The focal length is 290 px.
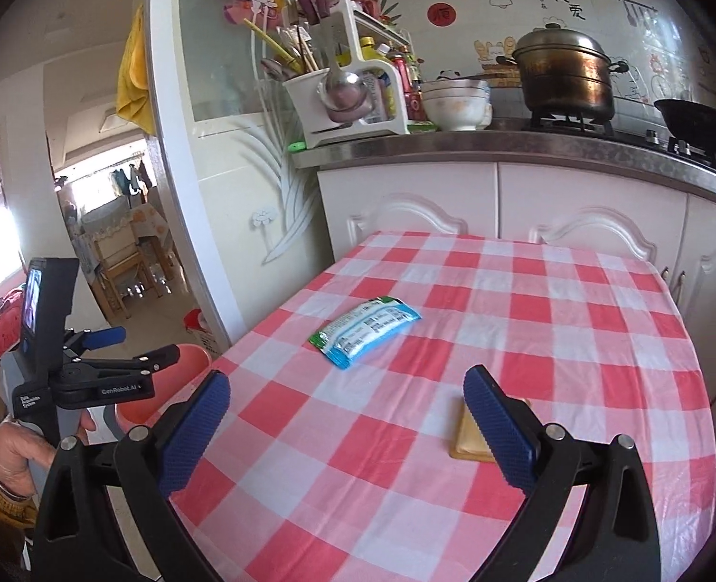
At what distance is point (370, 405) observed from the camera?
24.5cm

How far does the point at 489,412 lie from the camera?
0.086m

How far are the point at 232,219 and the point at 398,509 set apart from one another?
0.590 meters

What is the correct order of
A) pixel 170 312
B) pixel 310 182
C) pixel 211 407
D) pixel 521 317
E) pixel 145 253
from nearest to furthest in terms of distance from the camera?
1. pixel 211 407
2. pixel 521 317
3. pixel 310 182
4. pixel 170 312
5. pixel 145 253

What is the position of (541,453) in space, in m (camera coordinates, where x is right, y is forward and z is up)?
(0.051, 0.059, -0.045)

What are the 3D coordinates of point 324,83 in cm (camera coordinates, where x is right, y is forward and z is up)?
(-5.7, 42.6, 37.5)

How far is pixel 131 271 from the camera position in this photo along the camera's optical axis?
6.164ft

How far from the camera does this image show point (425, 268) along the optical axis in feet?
1.455

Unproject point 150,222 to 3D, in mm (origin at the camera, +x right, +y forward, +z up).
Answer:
(-1800, 2009, 599)

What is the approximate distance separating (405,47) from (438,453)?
34.74 inches

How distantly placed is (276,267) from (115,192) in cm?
457.0

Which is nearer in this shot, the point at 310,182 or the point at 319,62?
the point at 319,62

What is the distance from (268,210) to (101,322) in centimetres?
209.4

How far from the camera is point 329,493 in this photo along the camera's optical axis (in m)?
0.176

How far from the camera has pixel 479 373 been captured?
0.100 metres

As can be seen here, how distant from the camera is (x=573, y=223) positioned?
0.404 meters

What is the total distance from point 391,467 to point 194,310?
1317 mm

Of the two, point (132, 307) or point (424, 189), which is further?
point (132, 307)

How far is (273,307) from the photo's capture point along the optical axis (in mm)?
714

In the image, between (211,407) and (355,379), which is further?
(355,379)

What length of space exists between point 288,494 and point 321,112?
23.33 inches

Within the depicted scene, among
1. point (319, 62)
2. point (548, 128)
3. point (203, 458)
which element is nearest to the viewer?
point (203, 458)

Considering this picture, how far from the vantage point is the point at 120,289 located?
184.8cm
